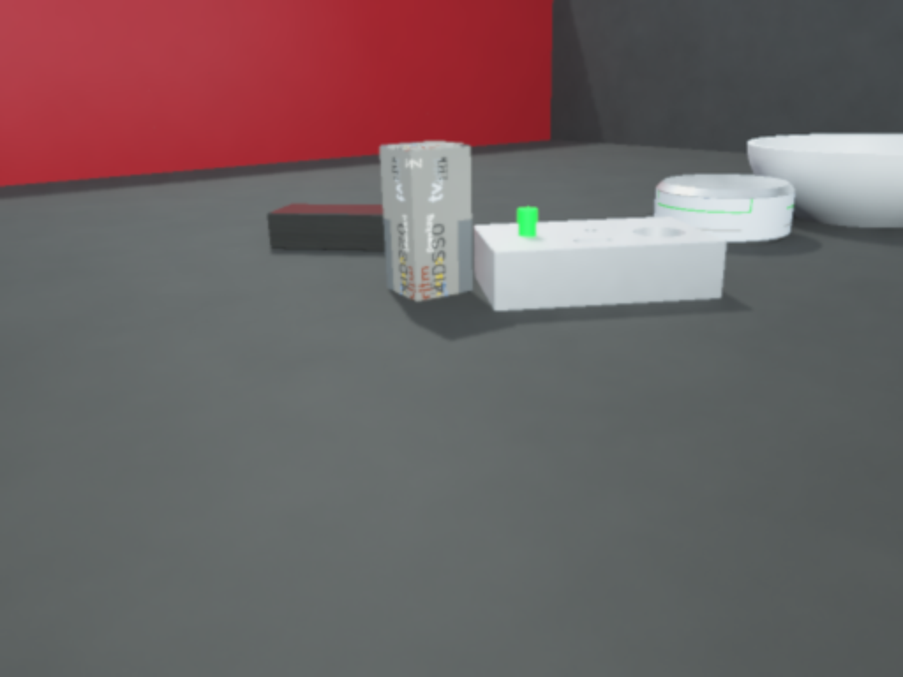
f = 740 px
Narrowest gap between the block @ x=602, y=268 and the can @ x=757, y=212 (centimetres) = 5.9
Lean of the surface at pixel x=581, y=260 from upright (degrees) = 0
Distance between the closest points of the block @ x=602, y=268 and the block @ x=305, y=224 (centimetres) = 7.7
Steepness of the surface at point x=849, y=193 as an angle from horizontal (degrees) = 55
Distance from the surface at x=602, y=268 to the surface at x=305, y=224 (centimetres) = 21.4
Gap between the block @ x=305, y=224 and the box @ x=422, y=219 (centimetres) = 7.5
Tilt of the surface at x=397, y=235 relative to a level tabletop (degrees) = 90
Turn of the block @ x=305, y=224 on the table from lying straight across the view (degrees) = 12
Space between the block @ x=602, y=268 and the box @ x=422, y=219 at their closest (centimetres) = 0.6
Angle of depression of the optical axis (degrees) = 19
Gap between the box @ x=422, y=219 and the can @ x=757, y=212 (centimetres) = 16.7
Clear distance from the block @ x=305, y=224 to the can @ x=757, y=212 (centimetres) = 15.7
